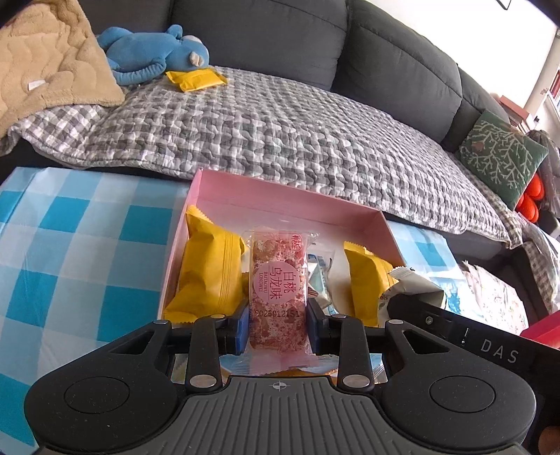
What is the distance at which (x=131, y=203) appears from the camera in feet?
0.909

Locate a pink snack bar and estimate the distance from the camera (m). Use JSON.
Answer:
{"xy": [278, 287], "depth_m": 0.143}

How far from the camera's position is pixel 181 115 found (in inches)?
13.39

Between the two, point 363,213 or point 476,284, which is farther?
point 476,284

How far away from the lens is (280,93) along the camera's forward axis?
1.854ft

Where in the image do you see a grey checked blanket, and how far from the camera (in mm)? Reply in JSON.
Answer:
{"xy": [280, 133], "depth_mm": 377}

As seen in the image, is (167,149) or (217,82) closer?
(167,149)

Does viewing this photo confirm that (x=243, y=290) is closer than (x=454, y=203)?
Yes

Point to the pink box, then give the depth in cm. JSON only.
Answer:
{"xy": [291, 200], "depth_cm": 32.6}

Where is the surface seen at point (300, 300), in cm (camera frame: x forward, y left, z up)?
(14.0, -1.1, -3.1)

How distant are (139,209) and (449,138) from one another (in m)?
1.194

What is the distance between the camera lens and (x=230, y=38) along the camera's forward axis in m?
0.577

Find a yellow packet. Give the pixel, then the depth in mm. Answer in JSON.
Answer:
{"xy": [196, 79], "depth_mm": 434}

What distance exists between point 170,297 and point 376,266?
0.199 meters

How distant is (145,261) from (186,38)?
557mm

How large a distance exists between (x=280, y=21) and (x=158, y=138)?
61.4 centimetres

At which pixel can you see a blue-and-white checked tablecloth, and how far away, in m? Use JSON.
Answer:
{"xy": [88, 252], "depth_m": 0.216}

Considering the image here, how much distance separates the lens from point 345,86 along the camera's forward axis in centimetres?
77.1

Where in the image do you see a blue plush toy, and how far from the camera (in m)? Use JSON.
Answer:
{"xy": [154, 56], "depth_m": 0.423}

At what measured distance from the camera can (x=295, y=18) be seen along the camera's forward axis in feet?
1.935

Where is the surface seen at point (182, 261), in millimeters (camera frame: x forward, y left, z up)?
(204, 80, -15)

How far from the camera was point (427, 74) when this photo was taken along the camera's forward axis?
73.9cm

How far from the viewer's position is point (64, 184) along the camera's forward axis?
0.251 metres
